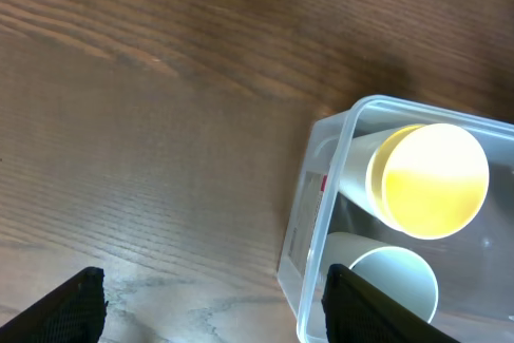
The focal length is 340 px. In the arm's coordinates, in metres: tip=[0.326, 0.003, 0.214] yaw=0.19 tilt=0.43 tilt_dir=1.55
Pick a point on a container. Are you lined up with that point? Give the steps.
Container: at (484, 261)
Spot straight below the gripper: (183, 188)
Gap right in the image: about 0.308 m
Gap up in the image: about -0.075 m
Image right, in the arm's axes = (cos(yaw), sin(yaw)) = (cos(0.19), sin(0.19)) = (0.982, 0.189)
Image up, in the arm's axes = (-sin(yaw), cos(yaw)) = (-0.189, 0.982)
Move = gap right * image right + gap up * image up = 0.308 * (0.982, 0.189) + (-0.075) * (-0.189, 0.982) = (0.317, -0.015) m
Target = tip + move = (0.326, 0.003) + (0.317, -0.015) = (0.643, -0.012) m
Distance to move = sqrt(0.317^2 + (-0.015)^2) = 0.317 m
Lined up (within 0.02 m)? 0.317 >= 0.02, so no
